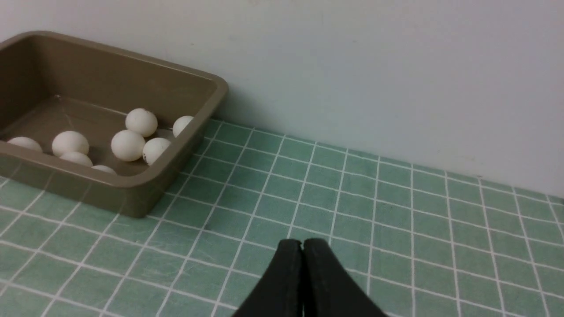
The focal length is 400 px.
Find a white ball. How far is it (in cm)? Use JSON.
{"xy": [142, 122], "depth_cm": 52.3}
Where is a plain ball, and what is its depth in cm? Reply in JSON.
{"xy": [69, 142], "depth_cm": 47.5}
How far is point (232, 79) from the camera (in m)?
0.56
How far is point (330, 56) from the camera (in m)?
0.50
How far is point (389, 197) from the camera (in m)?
0.52
